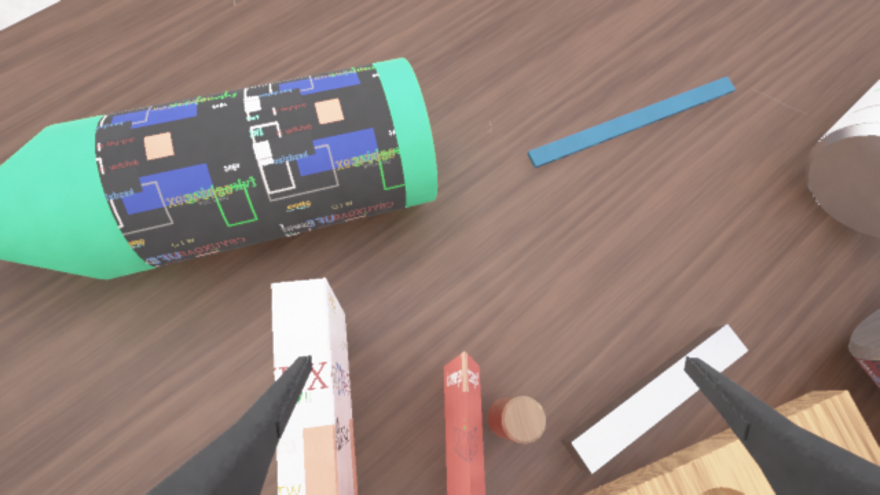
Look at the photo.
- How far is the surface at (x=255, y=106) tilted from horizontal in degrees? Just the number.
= 15
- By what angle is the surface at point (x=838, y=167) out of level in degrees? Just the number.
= 90
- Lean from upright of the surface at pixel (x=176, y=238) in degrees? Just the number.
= 23
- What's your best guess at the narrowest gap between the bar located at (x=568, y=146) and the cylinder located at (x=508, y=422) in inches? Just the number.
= 5
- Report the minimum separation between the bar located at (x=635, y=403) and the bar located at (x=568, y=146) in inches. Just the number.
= 5
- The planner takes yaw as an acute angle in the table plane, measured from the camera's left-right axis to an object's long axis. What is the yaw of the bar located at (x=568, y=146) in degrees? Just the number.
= 24
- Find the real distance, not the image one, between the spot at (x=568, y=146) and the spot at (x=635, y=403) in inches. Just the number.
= 6
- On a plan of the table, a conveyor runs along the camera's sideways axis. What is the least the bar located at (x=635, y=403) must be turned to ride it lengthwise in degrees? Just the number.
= 33
